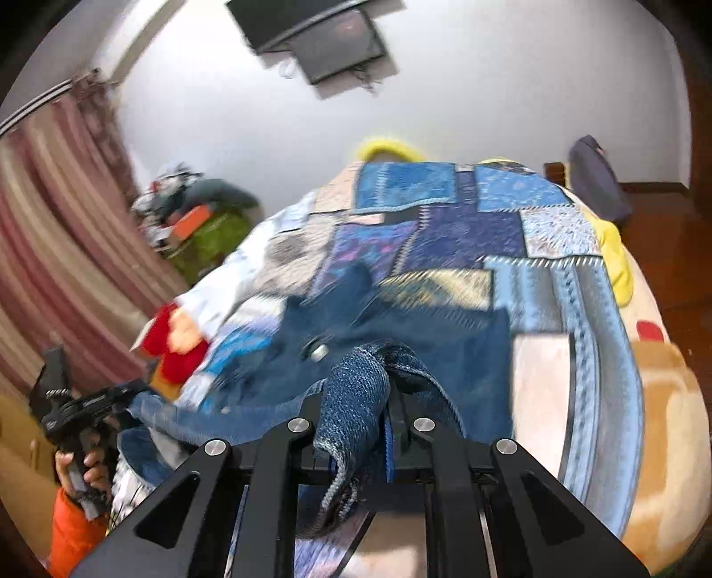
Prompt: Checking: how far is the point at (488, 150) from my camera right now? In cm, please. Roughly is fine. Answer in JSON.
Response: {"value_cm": 116}

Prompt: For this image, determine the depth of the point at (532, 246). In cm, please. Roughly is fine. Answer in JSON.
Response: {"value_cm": 36}

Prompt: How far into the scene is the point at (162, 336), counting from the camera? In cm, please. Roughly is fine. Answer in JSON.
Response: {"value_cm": 61}

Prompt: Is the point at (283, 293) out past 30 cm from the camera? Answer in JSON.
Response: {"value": true}

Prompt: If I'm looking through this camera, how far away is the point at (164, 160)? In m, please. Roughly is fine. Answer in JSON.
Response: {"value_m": 1.44}

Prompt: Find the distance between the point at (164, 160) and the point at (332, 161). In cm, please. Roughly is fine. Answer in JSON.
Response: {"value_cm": 130}

